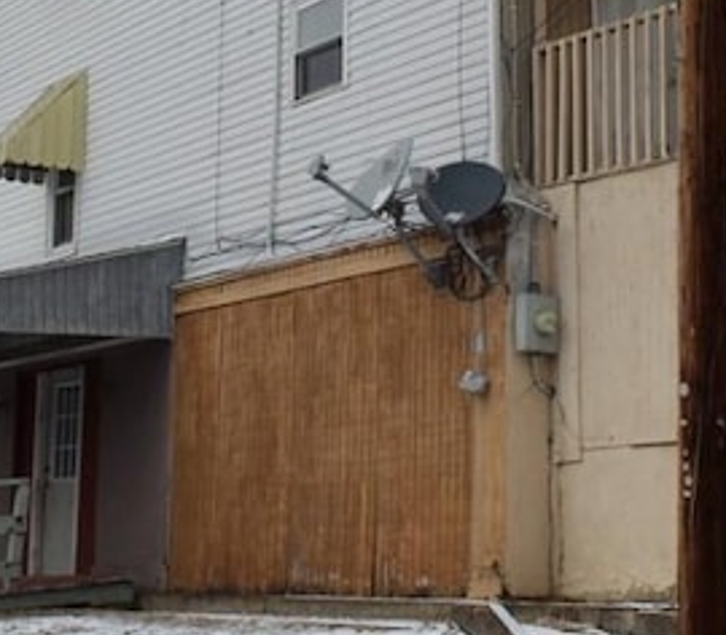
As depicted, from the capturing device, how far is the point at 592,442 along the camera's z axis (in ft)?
44.8

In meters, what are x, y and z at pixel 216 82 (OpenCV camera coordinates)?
(-1.39, -2.23, 18.52)

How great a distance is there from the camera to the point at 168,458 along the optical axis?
60.1 ft

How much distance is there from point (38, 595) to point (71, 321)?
7.79 feet

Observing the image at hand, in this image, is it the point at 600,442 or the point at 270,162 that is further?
the point at 270,162

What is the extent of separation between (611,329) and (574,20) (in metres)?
2.79

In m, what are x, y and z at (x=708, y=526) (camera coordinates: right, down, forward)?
(1.52, 0.92, 8.63)

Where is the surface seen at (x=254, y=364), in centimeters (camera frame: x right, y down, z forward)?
(-94, 40, 1713)

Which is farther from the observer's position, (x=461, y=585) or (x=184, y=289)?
(x=184, y=289)

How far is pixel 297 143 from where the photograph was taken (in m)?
17.1

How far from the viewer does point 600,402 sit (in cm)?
1362

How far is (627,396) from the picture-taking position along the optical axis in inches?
526

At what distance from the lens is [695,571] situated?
862 cm

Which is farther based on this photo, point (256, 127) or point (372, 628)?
point (256, 127)

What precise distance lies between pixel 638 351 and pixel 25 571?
30.8ft

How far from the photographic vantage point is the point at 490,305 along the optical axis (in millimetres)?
14293

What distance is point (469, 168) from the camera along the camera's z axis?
14017mm

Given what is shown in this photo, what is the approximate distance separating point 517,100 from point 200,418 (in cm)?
490

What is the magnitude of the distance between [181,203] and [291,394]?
3122mm

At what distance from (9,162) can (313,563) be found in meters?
6.88

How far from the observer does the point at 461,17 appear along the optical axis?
15113mm
